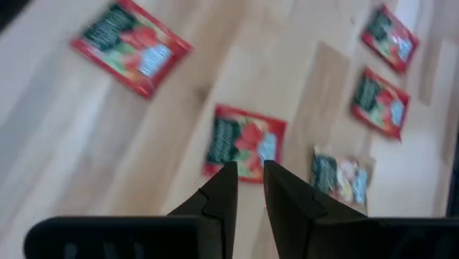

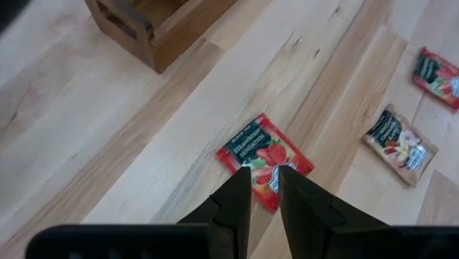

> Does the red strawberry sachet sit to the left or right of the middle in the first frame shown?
left
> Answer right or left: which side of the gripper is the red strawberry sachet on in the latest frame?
right
